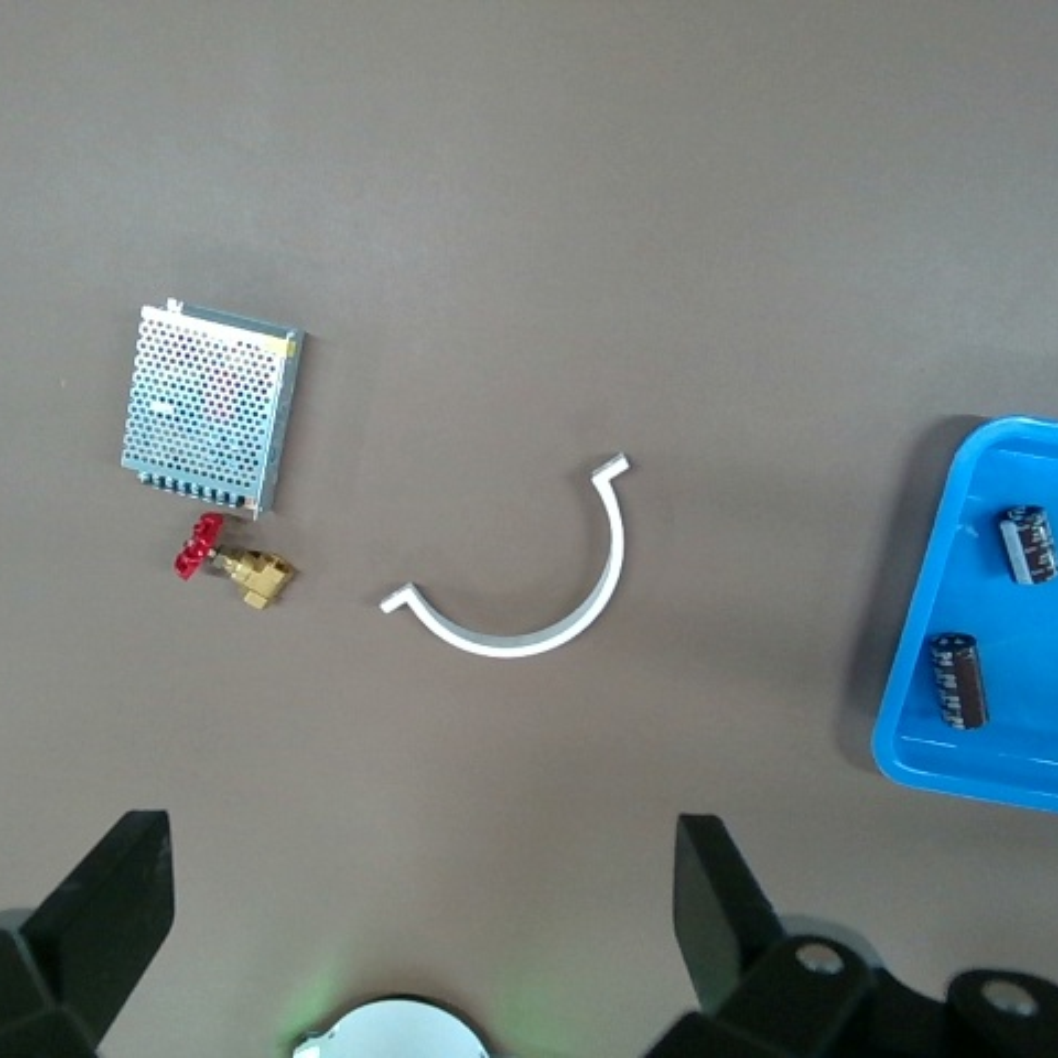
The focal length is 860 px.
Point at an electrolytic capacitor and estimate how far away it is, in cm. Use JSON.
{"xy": [951, 651], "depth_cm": 57.9}
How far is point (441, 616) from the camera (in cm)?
62.6
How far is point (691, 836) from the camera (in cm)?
14.2
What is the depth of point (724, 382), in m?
0.576
